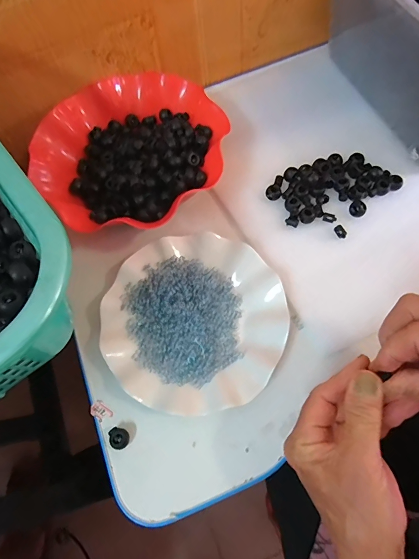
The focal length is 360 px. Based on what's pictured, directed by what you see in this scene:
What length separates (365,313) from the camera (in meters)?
0.358

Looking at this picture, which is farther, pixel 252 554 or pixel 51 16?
pixel 252 554

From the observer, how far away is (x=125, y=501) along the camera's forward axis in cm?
31.8

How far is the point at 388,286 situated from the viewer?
14.38 inches

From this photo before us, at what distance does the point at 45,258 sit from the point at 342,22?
19.11 inches

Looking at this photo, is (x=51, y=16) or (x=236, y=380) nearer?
(x=236, y=380)

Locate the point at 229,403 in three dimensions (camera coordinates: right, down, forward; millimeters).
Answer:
(17, 109, 318)

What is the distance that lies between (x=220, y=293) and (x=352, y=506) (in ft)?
0.690

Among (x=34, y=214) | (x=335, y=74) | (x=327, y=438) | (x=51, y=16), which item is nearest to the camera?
(x=34, y=214)

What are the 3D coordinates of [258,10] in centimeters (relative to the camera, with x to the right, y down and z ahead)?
(6.4, -35.1, 47.0)

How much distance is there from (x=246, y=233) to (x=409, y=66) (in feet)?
0.786

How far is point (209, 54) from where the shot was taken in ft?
1.634

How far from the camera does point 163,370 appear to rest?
34.8 cm

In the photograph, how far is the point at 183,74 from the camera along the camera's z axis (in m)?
0.503

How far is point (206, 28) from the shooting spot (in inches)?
18.32

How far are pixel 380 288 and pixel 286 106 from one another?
279mm

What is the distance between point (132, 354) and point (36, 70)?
353 mm

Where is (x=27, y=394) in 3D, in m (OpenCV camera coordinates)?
(-0.243, 0.152, 0.479)

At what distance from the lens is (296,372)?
0.345m

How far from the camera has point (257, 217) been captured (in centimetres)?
41.8

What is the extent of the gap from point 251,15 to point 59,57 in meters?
0.251

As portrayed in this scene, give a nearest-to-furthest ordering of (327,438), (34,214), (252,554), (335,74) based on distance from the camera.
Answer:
(34,214)
(327,438)
(335,74)
(252,554)

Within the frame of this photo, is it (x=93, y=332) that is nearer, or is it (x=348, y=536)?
(x=348, y=536)
